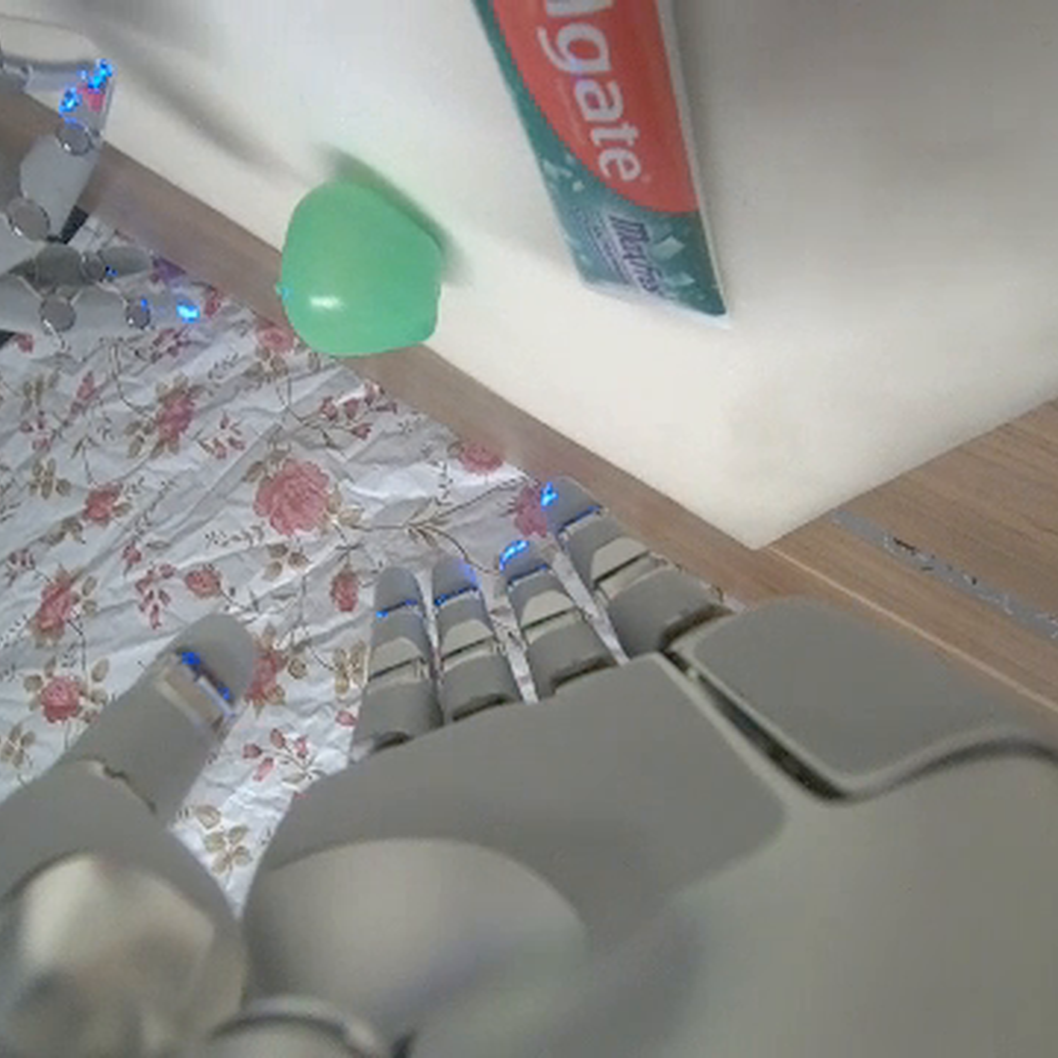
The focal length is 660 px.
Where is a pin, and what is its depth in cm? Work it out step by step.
Pixel: (360, 265)
Edges: (282, 247), (441, 277)
Apparent size = sqrt((441 - 282)^2 + (277 - 247)^2) = 162 px
Physical size ≈ 7.1 cm
Distance from the camera = focal length * physical size / apparent size = 660 * 7.1 / 162 = 28.9 cm
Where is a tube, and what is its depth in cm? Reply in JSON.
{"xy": [609, 148], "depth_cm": 15.7}
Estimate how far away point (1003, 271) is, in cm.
15.4
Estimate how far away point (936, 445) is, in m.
0.222
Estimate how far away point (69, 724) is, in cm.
71.4
